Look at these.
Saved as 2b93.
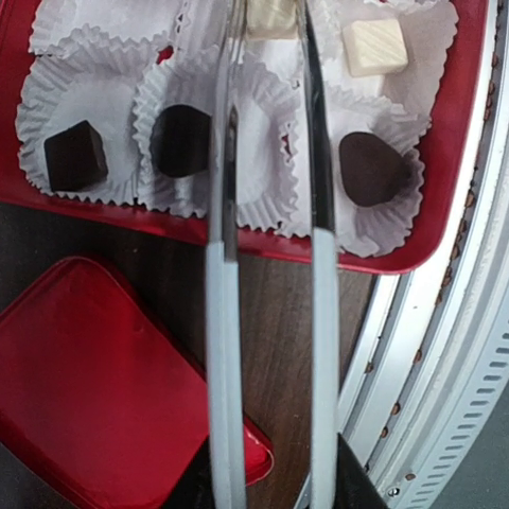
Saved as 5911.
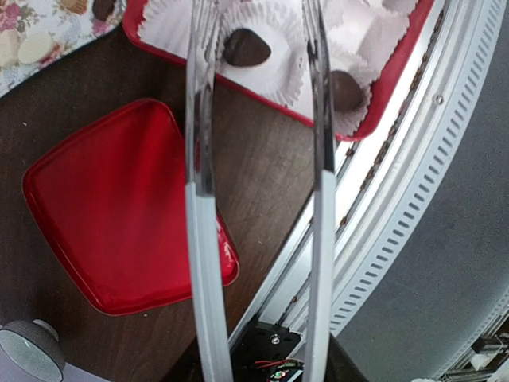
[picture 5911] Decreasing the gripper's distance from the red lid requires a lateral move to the left.
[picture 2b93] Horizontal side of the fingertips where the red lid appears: left
